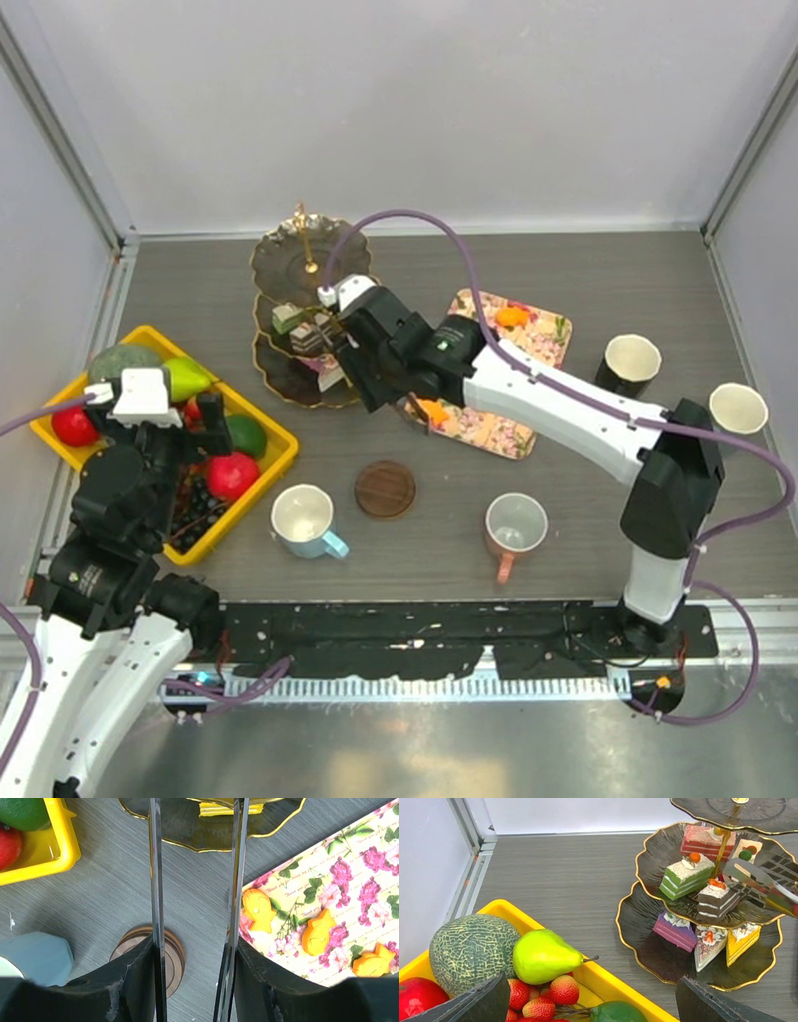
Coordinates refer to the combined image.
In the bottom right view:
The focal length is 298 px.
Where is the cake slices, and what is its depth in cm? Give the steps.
Pixel: (685, 875)
Opposite edges: (661, 890), (712, 861)
Size in the image = √((712 − 661)² + (890 − 861)²) = 59 px
Physical size ≈ 6.9 cm
Distance = focal length × physical size ÷ size in the image = 298 × 6.9 ÷ 59 = 34.9 cm
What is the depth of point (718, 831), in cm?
36.8
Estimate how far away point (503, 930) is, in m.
0.381
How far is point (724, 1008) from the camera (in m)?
0.101
